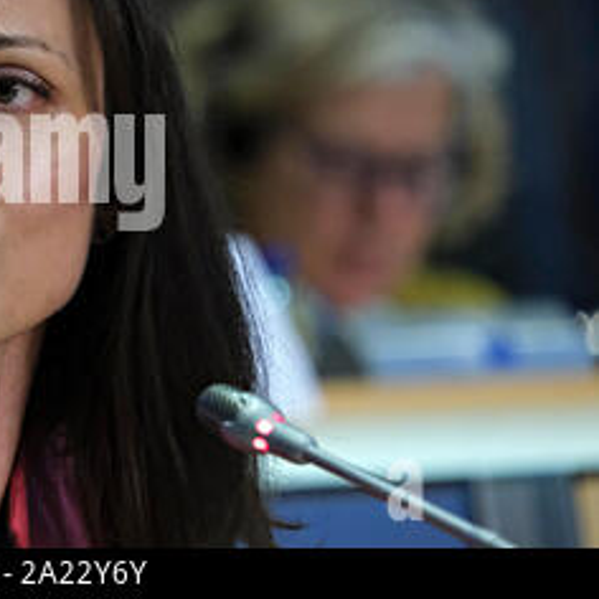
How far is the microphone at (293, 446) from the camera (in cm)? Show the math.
Opposite edges: (201, 393), (510, 548)
True span across the view ≈ 13.1 cm
Span in pixels = √((510 - 201)² + (548 - 393)²) = 346 px
Focal length ≈ 6780 px
Depth = focal length · true span / span in pixels = 6780 · 13.1 / 346 = 256.7 cm
